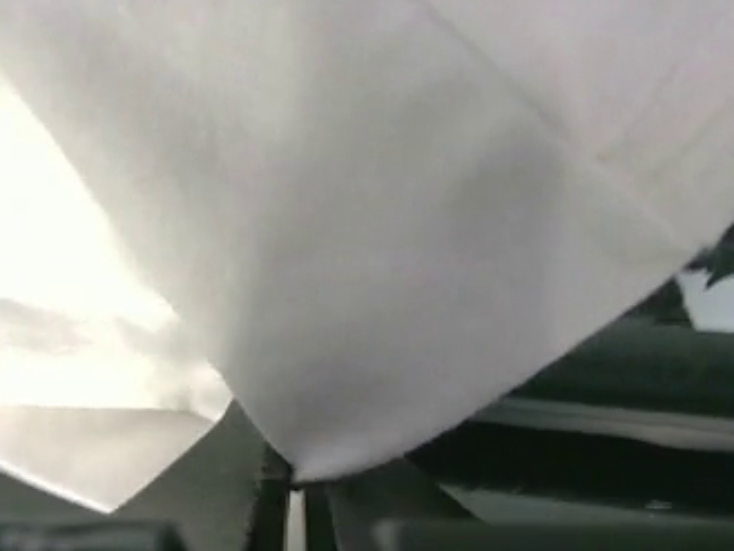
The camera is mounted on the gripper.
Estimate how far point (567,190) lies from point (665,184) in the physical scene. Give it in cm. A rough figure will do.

about 1 centimeter

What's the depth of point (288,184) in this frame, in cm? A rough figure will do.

about 11 centimeters

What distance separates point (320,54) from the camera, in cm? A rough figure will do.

about 10 centimeters

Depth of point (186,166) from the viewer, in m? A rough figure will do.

about 0.10 meters

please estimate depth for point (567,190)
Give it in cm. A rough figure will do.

about 10 centimeters

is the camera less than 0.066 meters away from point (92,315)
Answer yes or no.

no

